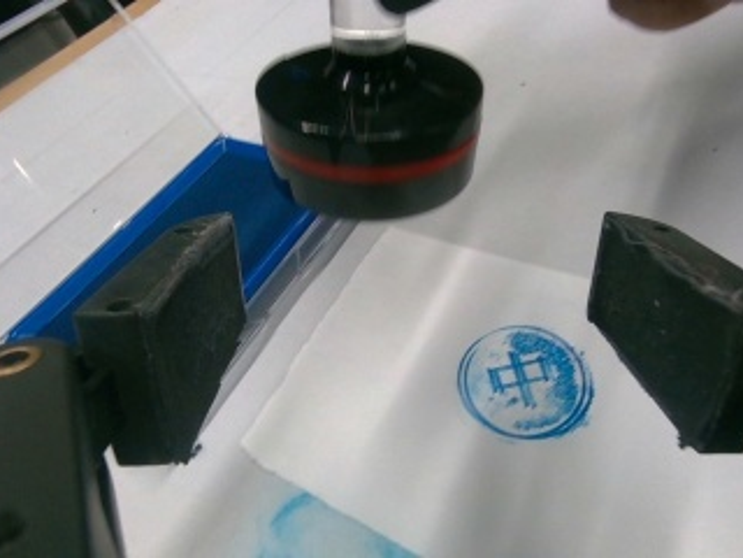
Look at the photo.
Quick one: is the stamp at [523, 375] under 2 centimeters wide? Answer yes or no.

No.

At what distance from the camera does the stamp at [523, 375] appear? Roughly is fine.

16 centimeters.

